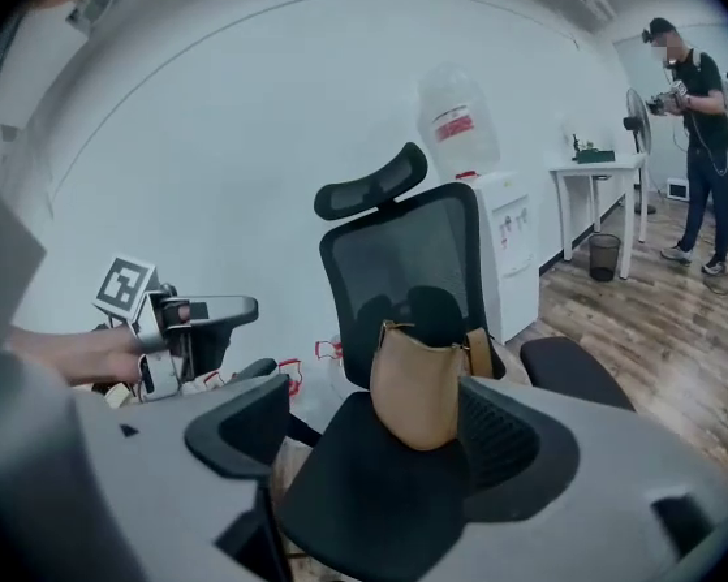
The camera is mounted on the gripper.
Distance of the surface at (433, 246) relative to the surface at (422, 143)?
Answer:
about 636 millimetres
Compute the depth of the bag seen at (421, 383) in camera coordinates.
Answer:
about 403 millimetres
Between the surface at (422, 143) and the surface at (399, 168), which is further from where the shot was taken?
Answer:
the surface at (422, 143)
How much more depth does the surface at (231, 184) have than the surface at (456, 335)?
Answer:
about 215 millimetres
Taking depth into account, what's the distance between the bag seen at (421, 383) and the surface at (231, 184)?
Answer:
about 990 millimetres
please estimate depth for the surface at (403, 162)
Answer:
about 464 millimetres
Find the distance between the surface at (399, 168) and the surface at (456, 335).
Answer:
about 470 millimetres
